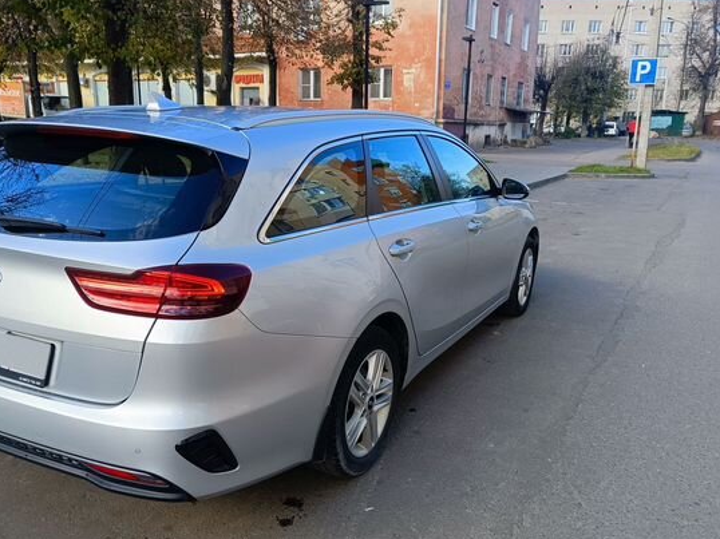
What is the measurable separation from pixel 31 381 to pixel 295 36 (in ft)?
61.3

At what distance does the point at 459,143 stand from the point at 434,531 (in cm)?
289

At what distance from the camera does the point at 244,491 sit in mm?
3052

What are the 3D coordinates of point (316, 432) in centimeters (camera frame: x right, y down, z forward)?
(-18, 68, 275)

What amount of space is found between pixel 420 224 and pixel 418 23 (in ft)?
93.6

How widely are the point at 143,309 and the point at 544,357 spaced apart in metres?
3.41

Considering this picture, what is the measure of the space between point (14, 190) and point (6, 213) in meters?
0.14

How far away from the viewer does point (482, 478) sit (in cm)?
320

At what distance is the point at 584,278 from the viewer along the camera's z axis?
7.30 meters

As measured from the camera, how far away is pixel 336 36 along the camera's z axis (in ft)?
78.0

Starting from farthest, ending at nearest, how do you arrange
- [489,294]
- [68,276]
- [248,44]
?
[248,44] > [489,294] > [68,276]

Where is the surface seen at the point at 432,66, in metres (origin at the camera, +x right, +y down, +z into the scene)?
(3.28, -9.15, 30.12)

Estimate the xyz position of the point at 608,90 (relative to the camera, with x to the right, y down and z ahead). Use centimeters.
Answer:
(2196, -1585, 5944)

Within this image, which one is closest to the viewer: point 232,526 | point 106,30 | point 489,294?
point 232,526

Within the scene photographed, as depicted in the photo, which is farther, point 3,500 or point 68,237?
point 3,500

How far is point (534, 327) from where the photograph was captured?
5.60 metres

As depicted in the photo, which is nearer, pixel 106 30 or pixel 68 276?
pixel 68 276

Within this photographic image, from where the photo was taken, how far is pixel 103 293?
224cm

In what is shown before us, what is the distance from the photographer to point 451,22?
30.0m

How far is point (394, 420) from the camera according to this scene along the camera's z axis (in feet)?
12.4

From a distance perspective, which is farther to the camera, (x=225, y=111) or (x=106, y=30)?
(x=106, y=30)

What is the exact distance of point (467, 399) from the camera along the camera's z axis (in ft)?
13.5

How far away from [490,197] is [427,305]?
1508 millimetres
